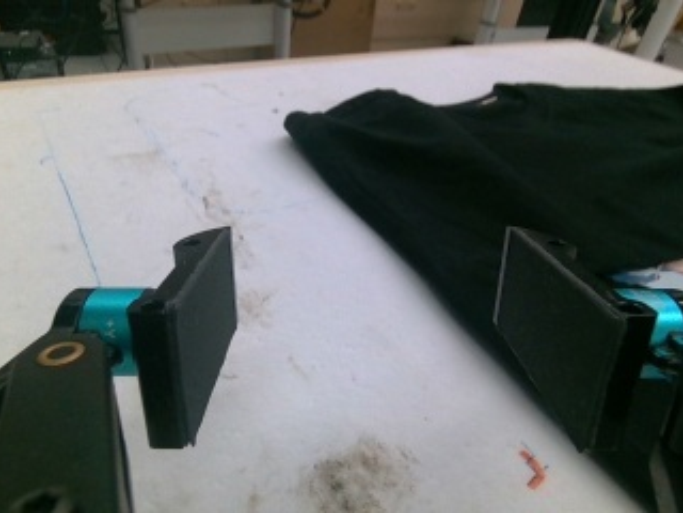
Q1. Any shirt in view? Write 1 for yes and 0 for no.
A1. 1

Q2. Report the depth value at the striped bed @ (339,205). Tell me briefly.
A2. I'd need a view that shows the striped bed, and this one doesn't.

